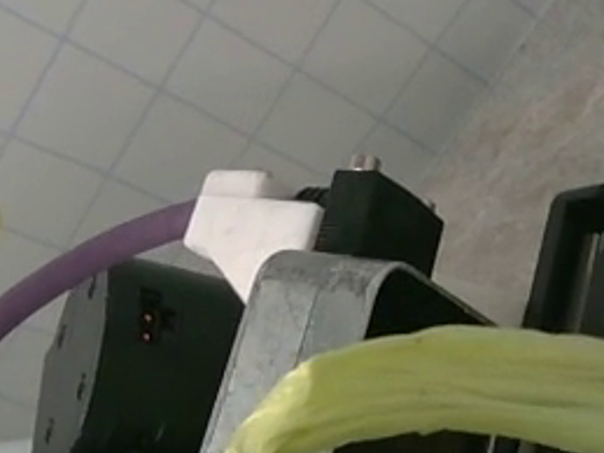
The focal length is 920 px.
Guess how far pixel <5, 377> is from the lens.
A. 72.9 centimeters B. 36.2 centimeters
A.
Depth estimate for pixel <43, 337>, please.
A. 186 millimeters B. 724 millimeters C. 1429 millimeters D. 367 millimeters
B.
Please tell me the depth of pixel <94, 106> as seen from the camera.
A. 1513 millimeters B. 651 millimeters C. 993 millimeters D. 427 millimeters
B.
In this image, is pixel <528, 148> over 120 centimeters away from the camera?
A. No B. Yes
A.
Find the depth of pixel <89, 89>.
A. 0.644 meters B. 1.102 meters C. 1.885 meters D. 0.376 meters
A.
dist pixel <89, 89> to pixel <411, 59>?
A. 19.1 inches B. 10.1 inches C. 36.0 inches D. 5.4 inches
B.
